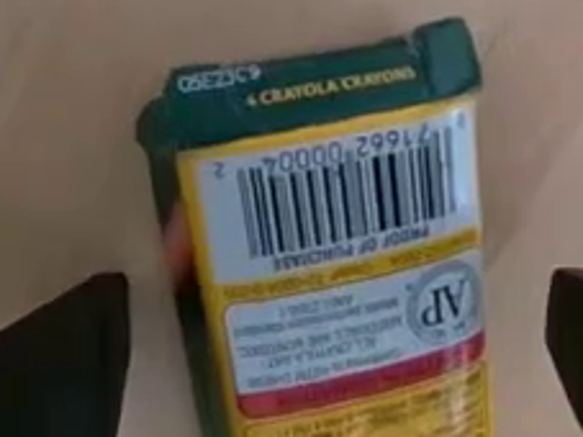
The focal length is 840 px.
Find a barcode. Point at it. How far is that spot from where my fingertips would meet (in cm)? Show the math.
Where the fingertips would meet: pixel (352, 309), depth ≈ 10.9 cm
Barcode: pixel (322, 206), depth ≈ 9.6 cm
Forward = object depth - fingertip depth = 9.6 - 10.9 = -1.3 cm
Right of the fingertips ≈ -0.5 cm
Down from the fingertips ≈ -1.4 cm
Straight-line distance = sqrt(forward^2 + right^2 + down^2) = sqrt((-1.3)^2 + (-0.5)^2 + (-1.4)^2) = 2.0 cm
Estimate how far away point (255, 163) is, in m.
0.094
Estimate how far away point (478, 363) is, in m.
0.107
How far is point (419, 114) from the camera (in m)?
0.096
